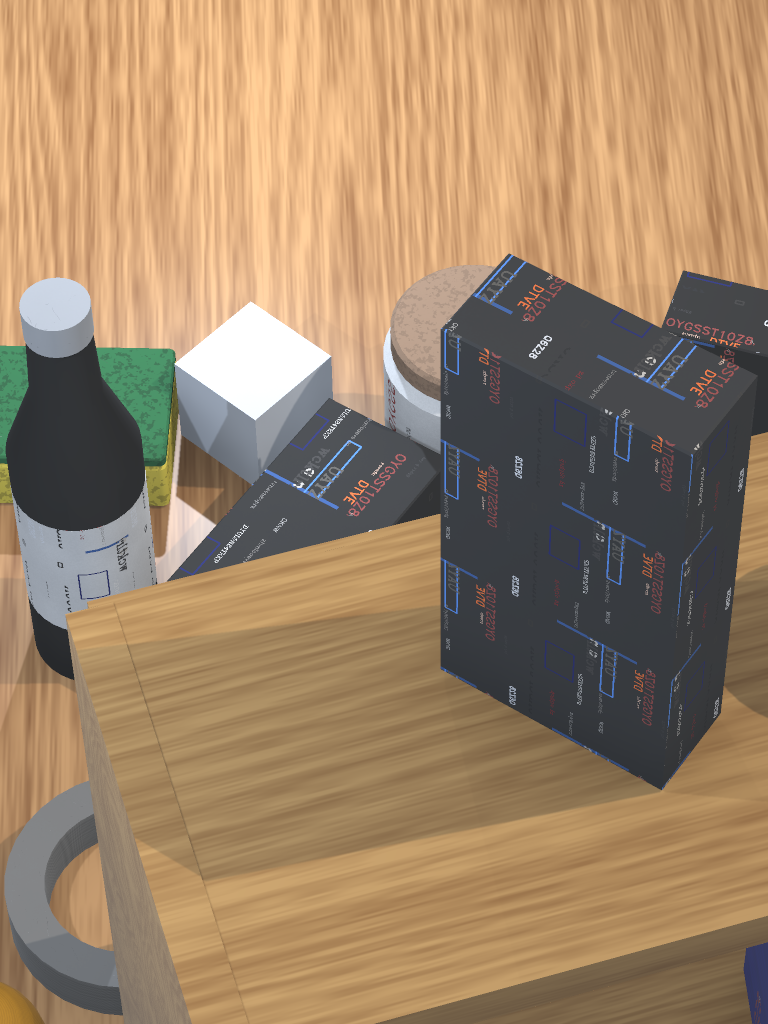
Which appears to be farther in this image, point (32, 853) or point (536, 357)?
point (32, 853)

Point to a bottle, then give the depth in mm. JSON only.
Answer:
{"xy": [74, 472], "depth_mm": 1492}

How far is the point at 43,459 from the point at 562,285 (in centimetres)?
44.7

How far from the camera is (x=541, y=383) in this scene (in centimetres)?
107.3

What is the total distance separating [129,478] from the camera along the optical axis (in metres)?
1.509

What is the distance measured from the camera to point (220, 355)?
5.446ft

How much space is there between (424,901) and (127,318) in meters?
0.637

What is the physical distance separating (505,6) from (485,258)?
0.612ft

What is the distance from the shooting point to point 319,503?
1579mm

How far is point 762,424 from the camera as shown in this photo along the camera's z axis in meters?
1.551

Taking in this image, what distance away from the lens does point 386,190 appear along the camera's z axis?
70.85 inches

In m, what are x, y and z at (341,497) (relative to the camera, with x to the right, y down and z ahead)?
(-0.019, -0.007, 1.581)

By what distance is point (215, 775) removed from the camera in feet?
3.949

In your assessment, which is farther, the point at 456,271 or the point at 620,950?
the point at 456,271

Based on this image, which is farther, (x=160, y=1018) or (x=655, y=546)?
(x=160, y=1018)

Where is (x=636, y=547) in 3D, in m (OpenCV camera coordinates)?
(0.081, 0.011, 1.104)

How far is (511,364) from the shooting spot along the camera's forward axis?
1076mm

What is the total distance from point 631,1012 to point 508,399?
46.3cm
